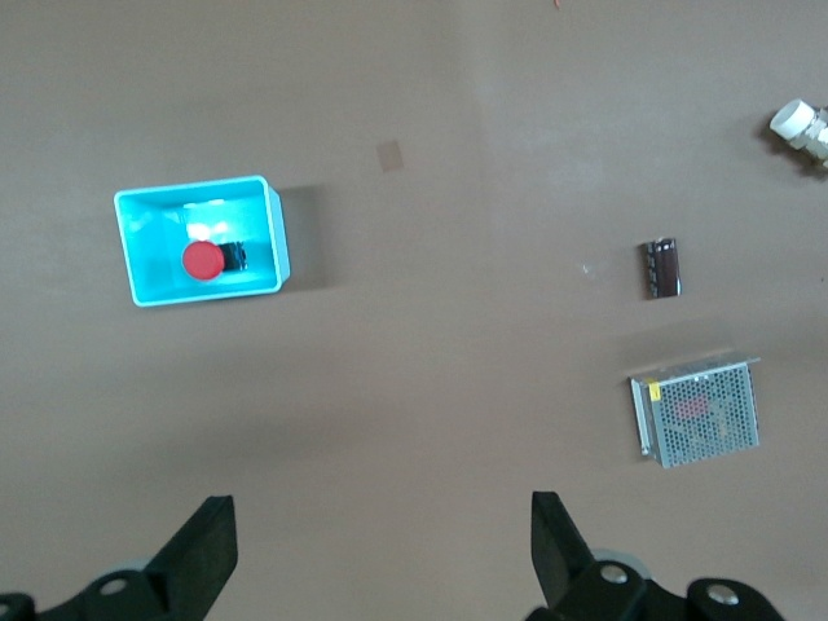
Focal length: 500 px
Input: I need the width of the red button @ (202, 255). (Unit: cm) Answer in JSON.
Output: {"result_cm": 3.8}
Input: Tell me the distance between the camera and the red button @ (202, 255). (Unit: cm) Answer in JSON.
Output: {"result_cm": 46.3}
